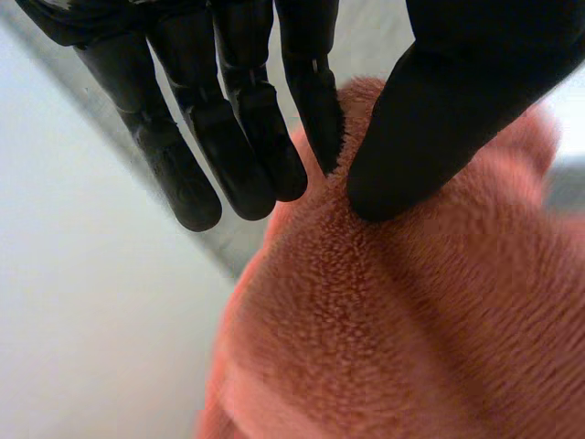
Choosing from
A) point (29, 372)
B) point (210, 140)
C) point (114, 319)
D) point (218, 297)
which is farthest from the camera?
point (218, 297)

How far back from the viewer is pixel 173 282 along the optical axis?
44.8 cm

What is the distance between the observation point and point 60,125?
471 millimetres

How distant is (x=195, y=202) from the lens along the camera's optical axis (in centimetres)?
11.9

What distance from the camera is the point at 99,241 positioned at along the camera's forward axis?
425 millimetres

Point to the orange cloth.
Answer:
(393, 320)

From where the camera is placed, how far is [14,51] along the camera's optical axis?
48.1 centimetres

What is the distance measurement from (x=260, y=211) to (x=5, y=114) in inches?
18.65

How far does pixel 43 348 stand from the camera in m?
0.361

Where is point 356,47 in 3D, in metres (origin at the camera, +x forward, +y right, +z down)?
(0.495, 0.087, -0.243)

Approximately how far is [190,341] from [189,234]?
16.0cm

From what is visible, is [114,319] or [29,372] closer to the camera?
[29,372]

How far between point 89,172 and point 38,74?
172 mm

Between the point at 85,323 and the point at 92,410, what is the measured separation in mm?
88

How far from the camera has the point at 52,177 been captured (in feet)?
1.417

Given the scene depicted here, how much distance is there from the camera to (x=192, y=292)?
1.492ft

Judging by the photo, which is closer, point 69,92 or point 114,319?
point 114,319

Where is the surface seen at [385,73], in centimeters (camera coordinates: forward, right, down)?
(50.0, 12.8, -20.8)
